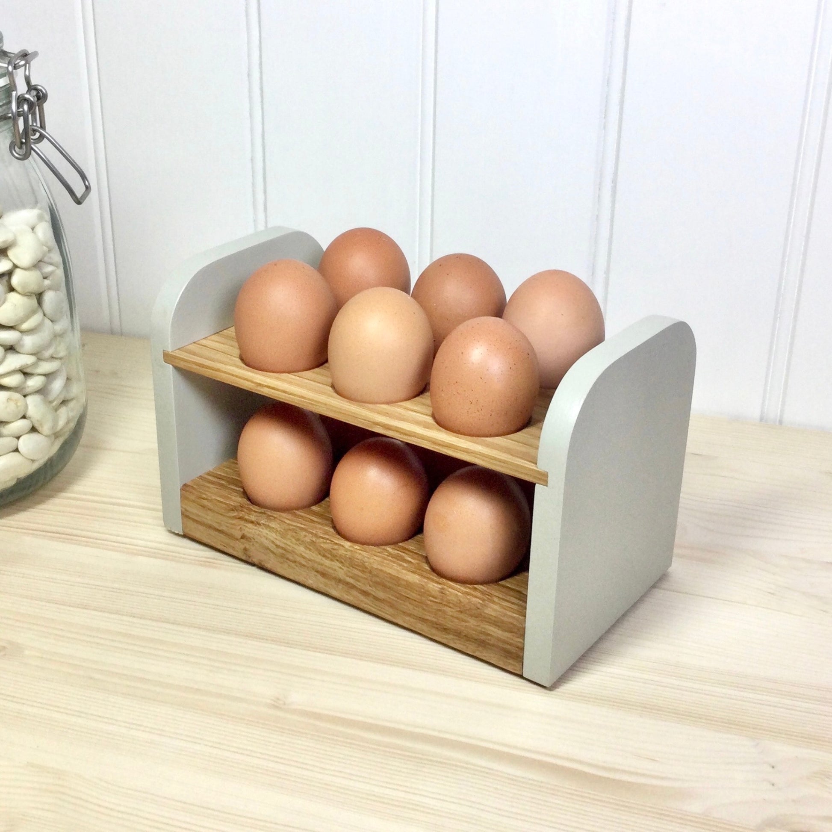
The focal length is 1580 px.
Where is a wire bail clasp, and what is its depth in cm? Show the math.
Position in the image: (36, 124)
Edges: (9, 59), (76, 204)
Size in pixels = √((76 − 9)² + (204 − 59)²) = 160 px
Real size ≈ 7.0 cm
Distance from the camera = focal length × real size / size in pixels = 1580 × 7.0 / 160 = 69.1 cm
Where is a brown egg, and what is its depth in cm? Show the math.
Position in the image: (484, 379)
Edges: (472, 435), (497, 318)
Size in pixels = √((497 − 472)² + (435 − 318)²) = 120 px
Real size ≈ 4.7 cm
Distance from the camera = focal length × real size / size in pixels = 1580 × 4.7 / 120 = 61.9 cm
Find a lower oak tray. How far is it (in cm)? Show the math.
Position in the image: (358, 569)
Edges: (181, 494), (523, 636)
Size in pixels = √((523 − 181)² + (636 − 494)²) = 370 px
Real size ≈ 15.7 cm
Distance from the camera = focal length × real size / size in pixels = 1580 × 15.7 / 370 = 67.0 cm
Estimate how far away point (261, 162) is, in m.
0.895
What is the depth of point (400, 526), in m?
0.673
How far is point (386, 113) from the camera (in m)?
0.852
